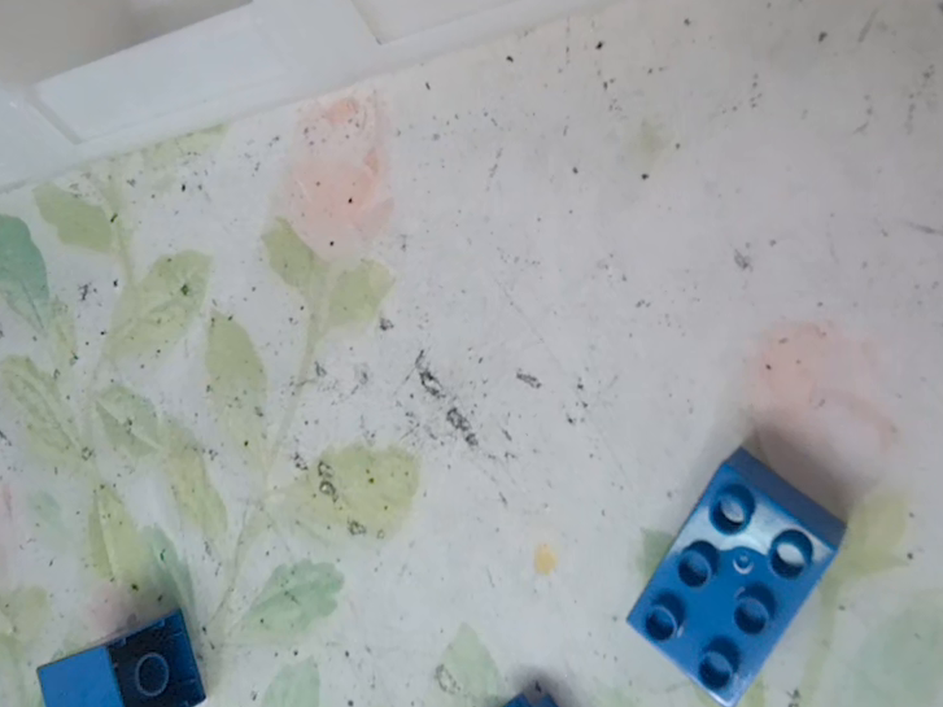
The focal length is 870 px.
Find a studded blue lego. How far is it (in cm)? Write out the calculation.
Position in the image: (751, 554)
Endpoints: (676, 665), (793, 487)
Span in pixels = √((793 - 676)² + (665 - 487)²) = 213 px
True span ≈ 5.0 cm
Depth = focal length · true span / span in pixels = 870 · 5.0 / 213 = 20.4 cm
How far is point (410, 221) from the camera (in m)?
0.267
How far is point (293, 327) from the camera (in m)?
0.288
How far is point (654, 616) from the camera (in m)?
0.216
